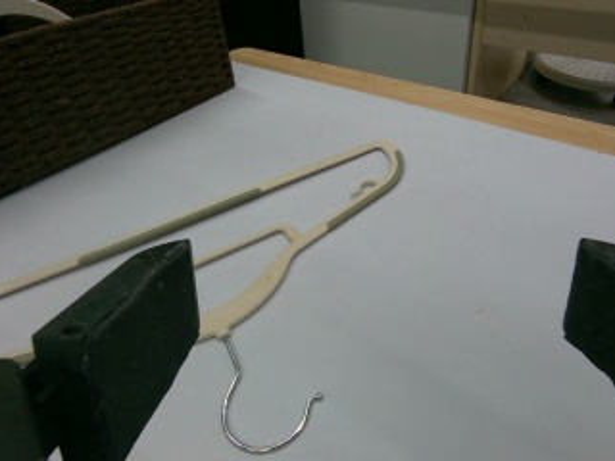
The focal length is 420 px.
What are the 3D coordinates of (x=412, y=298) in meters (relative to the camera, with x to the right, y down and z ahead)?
(0.067, 0.043, 0.261)

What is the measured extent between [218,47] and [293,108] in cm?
13.0

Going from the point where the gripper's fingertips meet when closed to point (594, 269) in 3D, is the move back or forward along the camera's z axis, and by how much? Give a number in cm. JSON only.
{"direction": "back", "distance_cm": 3.0}

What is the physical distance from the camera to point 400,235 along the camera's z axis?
306 millimetres

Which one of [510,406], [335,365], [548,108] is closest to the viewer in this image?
[510,406]

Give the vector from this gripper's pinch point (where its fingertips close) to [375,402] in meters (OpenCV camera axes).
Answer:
(0.017, 0.083, 0.104)

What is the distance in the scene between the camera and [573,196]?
0.309 metres

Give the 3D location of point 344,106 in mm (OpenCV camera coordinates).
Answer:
(44, -142, 477)

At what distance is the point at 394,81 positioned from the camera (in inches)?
21.99

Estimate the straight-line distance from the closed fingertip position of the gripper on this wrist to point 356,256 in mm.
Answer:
187

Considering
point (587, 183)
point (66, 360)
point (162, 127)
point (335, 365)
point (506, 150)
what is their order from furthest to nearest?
point (162, 127) → point (506, 150) → point (587, 183) → point (335, 365) → point (66, 360)

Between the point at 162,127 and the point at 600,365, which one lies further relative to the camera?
the point at 162,127

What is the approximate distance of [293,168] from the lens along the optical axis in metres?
0.394

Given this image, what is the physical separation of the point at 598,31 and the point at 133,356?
149.5 cm

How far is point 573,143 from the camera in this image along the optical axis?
1.300ft

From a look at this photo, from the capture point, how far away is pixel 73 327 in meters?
0.068

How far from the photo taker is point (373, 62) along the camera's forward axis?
64.79 inches

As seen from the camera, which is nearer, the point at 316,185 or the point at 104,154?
the point at 316,185

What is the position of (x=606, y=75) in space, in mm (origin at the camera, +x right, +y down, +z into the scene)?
(1158, -601, 1513)

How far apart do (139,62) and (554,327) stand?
458 mm

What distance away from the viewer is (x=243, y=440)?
212 millimetres

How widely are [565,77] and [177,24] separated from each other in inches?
65.38

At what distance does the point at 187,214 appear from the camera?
1.182 ft

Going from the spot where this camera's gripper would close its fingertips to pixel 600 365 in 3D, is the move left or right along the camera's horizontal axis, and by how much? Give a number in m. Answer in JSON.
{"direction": "right", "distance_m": 0.043}

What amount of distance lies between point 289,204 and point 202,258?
0.083 m

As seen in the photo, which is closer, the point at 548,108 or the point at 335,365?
the point at 335,365

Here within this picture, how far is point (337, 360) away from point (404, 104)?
32.5 centimetres
